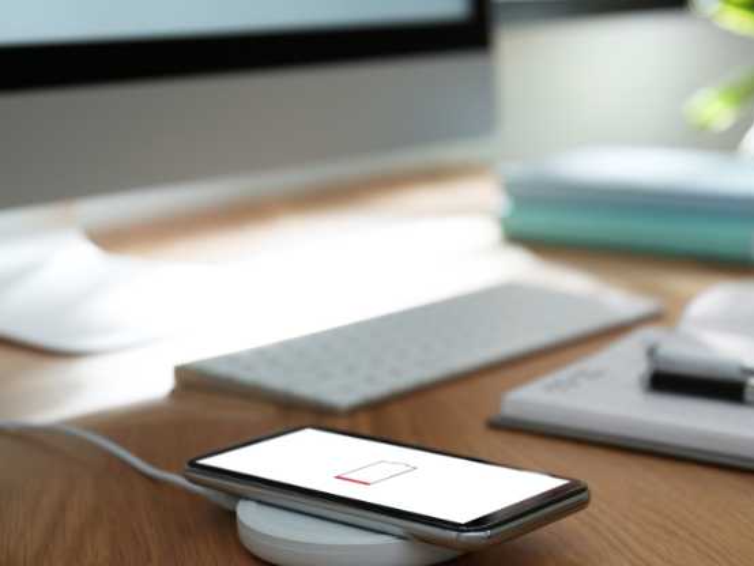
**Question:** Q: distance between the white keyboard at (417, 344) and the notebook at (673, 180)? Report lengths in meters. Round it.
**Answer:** Roughly 0.33 m.

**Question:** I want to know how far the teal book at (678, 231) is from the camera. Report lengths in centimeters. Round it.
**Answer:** Roughly 128 cm.

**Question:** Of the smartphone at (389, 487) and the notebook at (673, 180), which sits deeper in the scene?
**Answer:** The notebook.

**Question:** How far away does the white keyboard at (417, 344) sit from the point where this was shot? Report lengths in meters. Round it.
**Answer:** Roughly 1.04 m.

